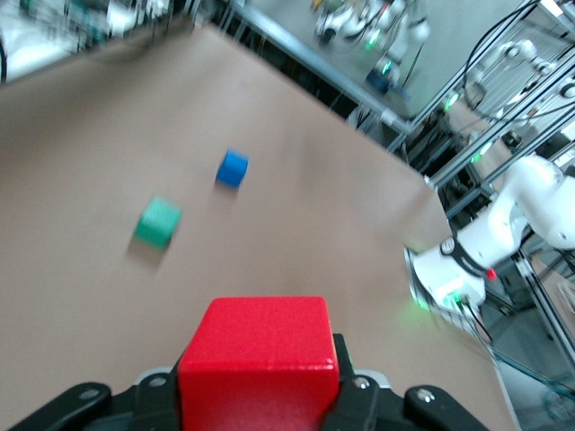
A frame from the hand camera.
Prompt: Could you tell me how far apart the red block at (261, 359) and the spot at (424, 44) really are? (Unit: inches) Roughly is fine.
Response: 107 in.

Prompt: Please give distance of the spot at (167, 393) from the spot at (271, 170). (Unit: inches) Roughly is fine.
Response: 31 in.

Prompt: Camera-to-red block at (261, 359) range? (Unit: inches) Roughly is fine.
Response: 4 in.

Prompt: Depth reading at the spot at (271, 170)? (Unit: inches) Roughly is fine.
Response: 35 in.

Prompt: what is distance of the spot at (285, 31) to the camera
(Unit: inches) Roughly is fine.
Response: 71 in.

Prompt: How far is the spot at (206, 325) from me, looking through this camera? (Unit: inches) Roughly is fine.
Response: 5 in.

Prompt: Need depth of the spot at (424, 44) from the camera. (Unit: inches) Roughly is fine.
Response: 92 in.

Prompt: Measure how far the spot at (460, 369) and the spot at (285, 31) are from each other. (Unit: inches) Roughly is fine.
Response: 68 in.

